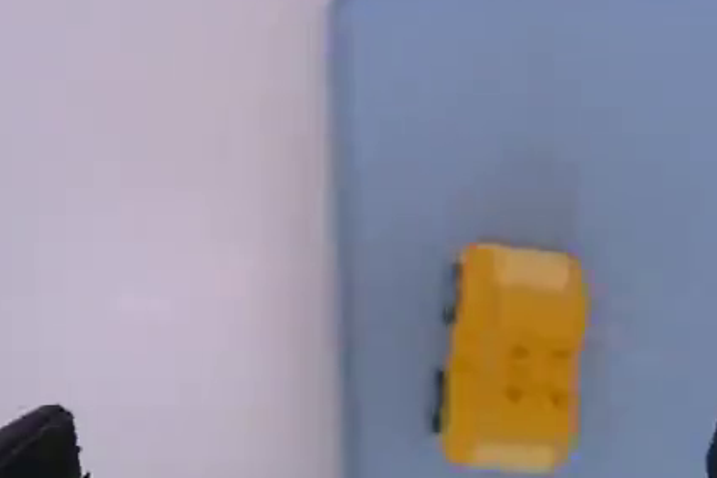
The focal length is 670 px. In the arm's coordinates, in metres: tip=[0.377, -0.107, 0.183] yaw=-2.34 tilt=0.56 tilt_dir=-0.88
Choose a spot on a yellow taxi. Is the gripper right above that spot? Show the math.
Yellow taxi: at (512, 361)
Spot straight below the gripper: (369, 319)
Gap right in the picture: about 0.056 m
Gap up in the picture: about -0.013 m
Picture right, in the arm's axes = (cos(yaw), sin(yaw)) = (cos(-2.34), sin(-2.34)) = (-0.696, -0.718)
Picture up, in the arm's axes = (-sin(yaw), cos(yaw)) = (0.718, -0.696)
Move = gap right * picture right + gap up * picture up = 0.056 * (-0.696, -0.718) + (-0.013) * (0.718, -0.696) = (-0.048, -0.031) m
Target = tip + move = (0.377, -0.107) + (-0.048, -0.031) = (0.329, -0.138) m
Length of the move = sqrt((-0.048)^2 + (-0.031)^2) = 0.057 m
Lined up (within 0.02 m)? 0.057 >= 0.02, so no
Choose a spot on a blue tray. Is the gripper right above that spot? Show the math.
Blue tray: at (695, 87)
Spot straight below the gripper: (369, 319)
Gap right in the picture: about 0.167 m
Gap up in the picture: about 0.113 m
Picture right, in the arm's axes = (cos(yaw), sin(yaw)) = (cos(-2.34), sin(-2.34)) = (-0.696, -0.718)
Picture up, in the arm's axes = (-sin(yaw), cos(yaw)) = (0.718, -0.696)
Move = gap right * picture right + gap up * picture up = 0.167 * (-0.696, -0.718) + 0.113 * (0.718, -0.696) = (-0.035, -0.199) m
Target = tip + move = (0.377, -0.107) + (-0.035, -0.199) = (0.342, -0.306) m
Length of the move = sqrt((-0.035)^2 + (-0.199)^2) = 0.202 m
Lined up (within 0.02 m)? 0.202 >= 0.02, so no
